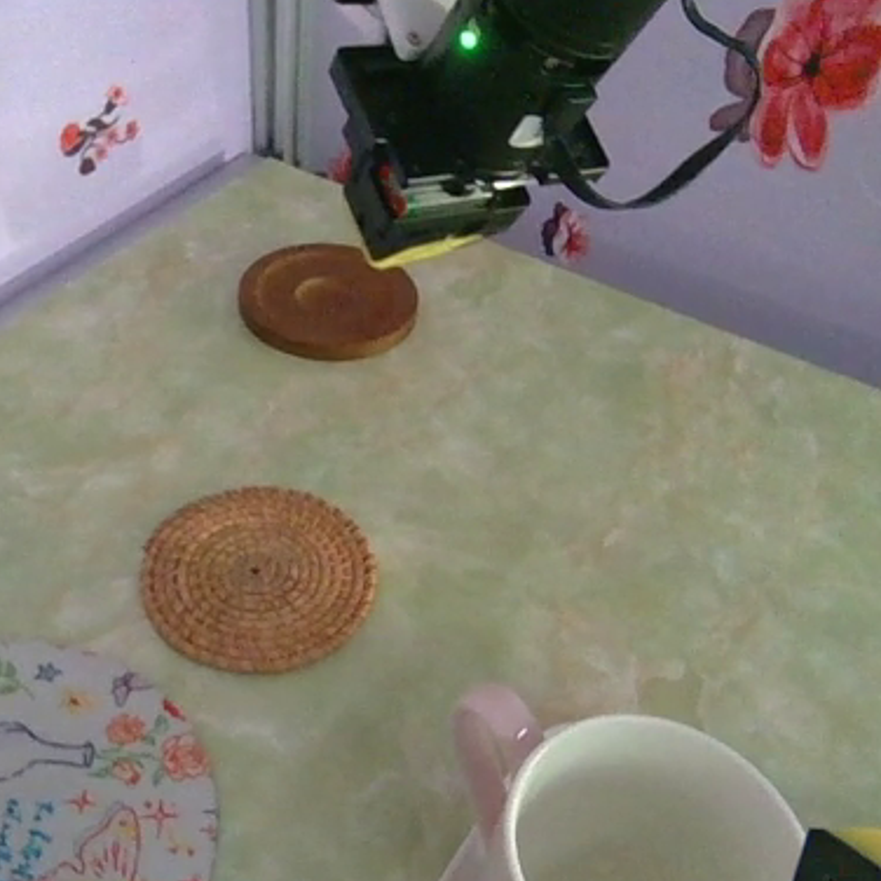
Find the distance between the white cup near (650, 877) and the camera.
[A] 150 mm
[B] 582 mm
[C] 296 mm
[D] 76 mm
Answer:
C
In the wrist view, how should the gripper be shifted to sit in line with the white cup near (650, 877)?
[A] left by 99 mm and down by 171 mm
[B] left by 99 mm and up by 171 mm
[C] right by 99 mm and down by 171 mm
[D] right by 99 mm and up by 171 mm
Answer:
C
